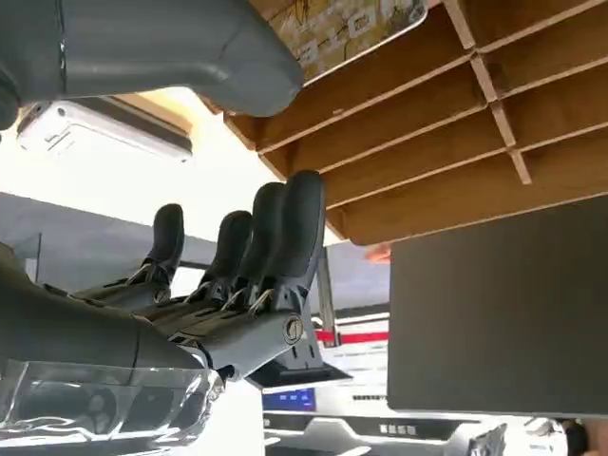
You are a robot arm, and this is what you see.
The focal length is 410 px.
Give the depth of the printed card near (x=348, y=23) relative to the camera. Report lengths in inches. Tell me briefly.
Looks like 5.2 in.
Camera-to-surface at (x=488, y=304) range, in inches? Tell me briefly.
Maybe 11.1 in.
Give me the direct distance from the surface at (x=130, y=152) to the surface at (x=277, y=153). Report lengths in inches. Tell me briefly.
Around 6.9 in, point to point.
What's the depth to the surface at (x=399, y=58), in inches? Tell me briefly.
About 6.8 in.
Measure the straight-line distance from the surface at (x=579, y=228) to the printed card near (x=348, y=23). Report lengths in inches. Tell me briefly.
Roughly 9.0 in in a straight line.
Would the surface at (x=579, y=228) be more than 20 in from the camera in this shot? Yes or no?
no
Could you estimate how much farther the surface at (x=137, y=195) is from the camera than the surface at (x=130, y=152), in inches? Tell me briefly.
5.4 in more distance.
Order the surface at (x=277, y=153) and the surface at (x=519, y=52) by distance to the camera: which is closest? Tell me briefly.
Should be the surface at (x=519, y=52).
